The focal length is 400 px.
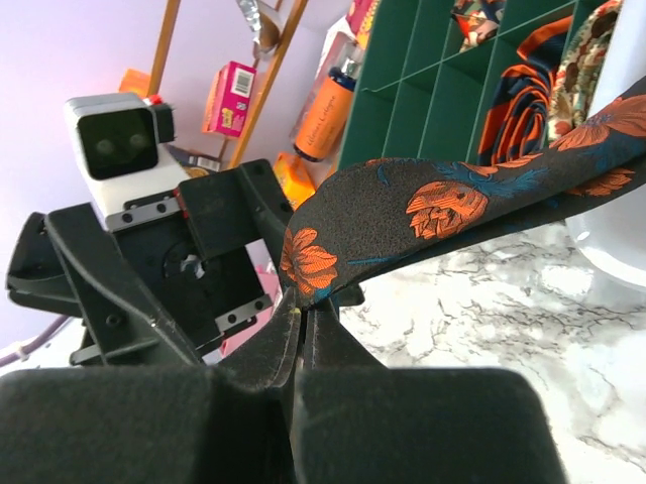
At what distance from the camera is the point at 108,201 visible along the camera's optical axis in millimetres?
225

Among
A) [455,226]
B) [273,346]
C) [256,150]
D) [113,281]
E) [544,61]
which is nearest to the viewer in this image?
[273,346]

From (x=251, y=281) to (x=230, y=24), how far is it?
71.1 centimetres

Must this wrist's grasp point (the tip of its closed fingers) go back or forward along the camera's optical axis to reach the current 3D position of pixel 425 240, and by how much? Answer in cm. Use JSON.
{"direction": "back", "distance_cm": 3.2}

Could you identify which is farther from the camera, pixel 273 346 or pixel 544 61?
pixel 544 61

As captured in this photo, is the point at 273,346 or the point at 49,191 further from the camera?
the point at 49,191

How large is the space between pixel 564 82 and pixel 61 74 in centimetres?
76.9

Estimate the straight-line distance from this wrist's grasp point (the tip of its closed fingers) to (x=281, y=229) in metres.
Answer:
0.086

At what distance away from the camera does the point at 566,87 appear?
23.0cm

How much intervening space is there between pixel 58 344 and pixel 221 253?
0.682 feet

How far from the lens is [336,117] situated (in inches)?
23.01

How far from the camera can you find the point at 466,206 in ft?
0.388

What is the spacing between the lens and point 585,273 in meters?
0.261

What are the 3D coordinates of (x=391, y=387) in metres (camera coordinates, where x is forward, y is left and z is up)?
(0.033, -0.005, -0.012)

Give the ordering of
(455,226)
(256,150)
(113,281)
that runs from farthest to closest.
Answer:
1. (256,150)
2. (113,281)
3. (455,226)

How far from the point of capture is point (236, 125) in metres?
0.586

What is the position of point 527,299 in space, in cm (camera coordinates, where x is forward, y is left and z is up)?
(29.5, -15.1, -4.2)

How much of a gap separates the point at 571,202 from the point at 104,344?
20.9cm

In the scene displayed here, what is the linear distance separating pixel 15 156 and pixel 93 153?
606 mm

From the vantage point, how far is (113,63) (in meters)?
0.704

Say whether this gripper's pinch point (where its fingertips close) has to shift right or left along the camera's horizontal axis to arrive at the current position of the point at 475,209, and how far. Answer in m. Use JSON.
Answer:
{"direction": "right", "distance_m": 0.050}

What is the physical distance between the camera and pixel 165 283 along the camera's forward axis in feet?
0.737

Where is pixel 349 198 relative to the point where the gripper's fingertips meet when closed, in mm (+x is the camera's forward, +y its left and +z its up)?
(-19, -14, 35)

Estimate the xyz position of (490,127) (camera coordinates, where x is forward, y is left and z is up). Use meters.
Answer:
(0.287, -0.120, 0.085)

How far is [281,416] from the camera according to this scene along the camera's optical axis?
5.1 cm

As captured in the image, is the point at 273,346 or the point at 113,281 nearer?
the point at 273,346

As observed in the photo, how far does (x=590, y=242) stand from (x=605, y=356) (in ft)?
0.407
